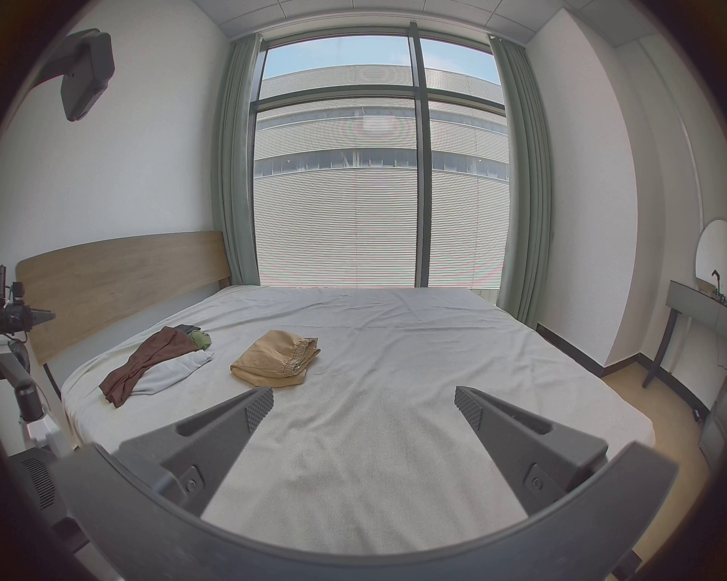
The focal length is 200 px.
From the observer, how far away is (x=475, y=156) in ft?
4.06

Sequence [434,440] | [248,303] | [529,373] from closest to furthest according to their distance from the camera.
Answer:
[434,440] → [529,373] → [248,303]

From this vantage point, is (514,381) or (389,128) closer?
(514,381)

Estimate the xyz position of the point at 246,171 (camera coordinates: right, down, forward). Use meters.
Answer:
(-0.923, -0.942, 1.268)

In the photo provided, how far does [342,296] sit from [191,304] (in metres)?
1.06

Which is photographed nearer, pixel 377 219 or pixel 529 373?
pixel 529 373

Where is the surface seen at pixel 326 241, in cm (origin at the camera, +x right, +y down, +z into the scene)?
(-28.9, -39.4, 151.8)

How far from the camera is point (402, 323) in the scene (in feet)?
2.85

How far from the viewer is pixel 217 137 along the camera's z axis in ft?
3.74

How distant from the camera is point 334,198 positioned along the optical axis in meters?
1.44

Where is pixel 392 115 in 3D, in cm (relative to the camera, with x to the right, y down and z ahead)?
(24.8, -144.2, 126.8)

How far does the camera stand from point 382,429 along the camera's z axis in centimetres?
36.0

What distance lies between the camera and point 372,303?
113.8 cm

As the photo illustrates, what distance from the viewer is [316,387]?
1.604 feet

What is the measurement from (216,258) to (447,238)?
1.82m

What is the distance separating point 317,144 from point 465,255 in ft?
4.88

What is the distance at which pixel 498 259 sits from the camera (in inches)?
55.50

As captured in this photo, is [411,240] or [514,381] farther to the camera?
[411,240]

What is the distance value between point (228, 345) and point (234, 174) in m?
1.33

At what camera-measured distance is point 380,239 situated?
151.2 cm

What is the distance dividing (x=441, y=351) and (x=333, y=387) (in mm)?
388

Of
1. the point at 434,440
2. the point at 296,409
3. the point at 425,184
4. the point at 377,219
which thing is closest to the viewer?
the point at 434,440

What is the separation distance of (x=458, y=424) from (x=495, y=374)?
242mm
